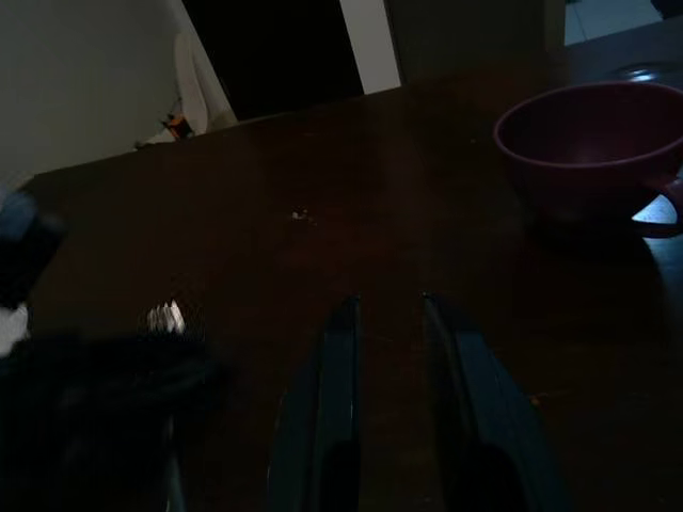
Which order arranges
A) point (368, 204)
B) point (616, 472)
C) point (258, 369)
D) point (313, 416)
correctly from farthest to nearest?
1. point (368, 204)
2. point (258, 369)
3. point (616, 472)
4. point (313, 416)

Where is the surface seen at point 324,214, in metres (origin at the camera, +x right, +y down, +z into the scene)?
(-0.015, -0.031, 0.347)

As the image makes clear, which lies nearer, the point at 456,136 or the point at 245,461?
the point at 245,461

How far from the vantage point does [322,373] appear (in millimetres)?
74

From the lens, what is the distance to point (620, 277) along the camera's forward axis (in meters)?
0.219

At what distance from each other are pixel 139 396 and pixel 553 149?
0.267 m

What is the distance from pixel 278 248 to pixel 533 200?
184 millimetres

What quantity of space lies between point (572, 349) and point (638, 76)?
292mm

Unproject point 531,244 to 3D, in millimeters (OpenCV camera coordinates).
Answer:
(112, -5, 255)

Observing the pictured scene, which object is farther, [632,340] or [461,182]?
[461,182]

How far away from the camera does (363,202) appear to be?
0.344 metres

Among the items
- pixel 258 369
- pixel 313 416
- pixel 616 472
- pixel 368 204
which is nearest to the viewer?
pixel 313 416

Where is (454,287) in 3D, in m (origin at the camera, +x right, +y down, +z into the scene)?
(0.064, 0.020, 0.249)

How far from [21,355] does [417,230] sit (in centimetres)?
23.1

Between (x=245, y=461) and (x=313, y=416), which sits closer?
(x=313, y=416)

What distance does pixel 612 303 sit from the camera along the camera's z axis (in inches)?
8.25

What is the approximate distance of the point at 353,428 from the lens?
0.219 feet

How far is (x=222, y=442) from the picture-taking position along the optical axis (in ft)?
0.705

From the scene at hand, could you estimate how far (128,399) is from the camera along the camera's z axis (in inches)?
7.92

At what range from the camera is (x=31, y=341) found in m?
0.208

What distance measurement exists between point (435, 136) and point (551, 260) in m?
0.189

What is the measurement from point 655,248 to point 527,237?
0.208 feet

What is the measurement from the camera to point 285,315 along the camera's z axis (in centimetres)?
27.3
